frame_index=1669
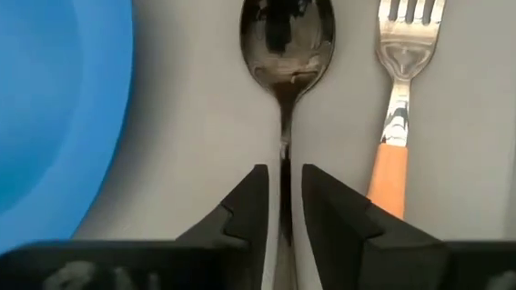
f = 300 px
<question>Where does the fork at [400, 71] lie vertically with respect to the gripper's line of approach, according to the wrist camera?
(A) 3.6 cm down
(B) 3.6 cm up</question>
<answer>(B)</answer>
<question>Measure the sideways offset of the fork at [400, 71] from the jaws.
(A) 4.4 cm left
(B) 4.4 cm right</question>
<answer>(B)</answer>
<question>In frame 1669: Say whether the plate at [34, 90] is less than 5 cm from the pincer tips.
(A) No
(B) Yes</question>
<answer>(A)</answer>
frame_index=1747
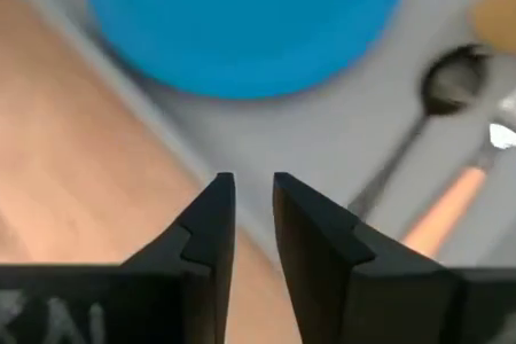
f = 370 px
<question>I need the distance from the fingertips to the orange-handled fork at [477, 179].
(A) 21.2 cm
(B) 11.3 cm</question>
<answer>(A)</answer>
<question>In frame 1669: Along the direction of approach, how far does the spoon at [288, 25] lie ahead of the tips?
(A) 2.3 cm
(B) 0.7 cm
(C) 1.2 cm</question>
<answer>(A)</answer>
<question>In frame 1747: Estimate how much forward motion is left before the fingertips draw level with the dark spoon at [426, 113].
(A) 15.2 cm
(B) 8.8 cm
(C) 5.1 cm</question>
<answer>(A)</answer>
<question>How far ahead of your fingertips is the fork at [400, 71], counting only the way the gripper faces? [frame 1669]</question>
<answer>2.0 cm.</answer>
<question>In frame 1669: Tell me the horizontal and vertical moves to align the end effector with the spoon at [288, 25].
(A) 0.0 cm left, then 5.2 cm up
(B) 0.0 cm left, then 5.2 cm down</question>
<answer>(A)</answer>
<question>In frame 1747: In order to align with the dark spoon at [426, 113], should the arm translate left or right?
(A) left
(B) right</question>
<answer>(B)</answer>
